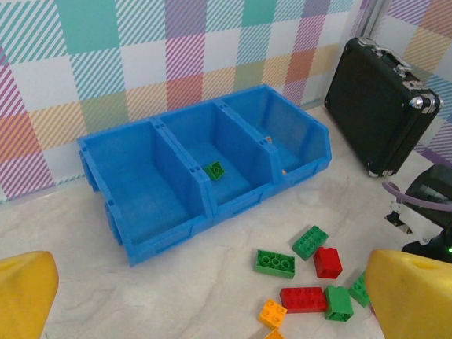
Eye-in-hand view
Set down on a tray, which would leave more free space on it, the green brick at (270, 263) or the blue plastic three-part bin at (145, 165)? the green brick
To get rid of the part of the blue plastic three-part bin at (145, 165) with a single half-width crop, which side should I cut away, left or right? left
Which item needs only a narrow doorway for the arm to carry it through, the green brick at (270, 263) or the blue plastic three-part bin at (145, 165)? the green brick
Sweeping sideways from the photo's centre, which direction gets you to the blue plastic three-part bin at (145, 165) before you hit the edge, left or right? left
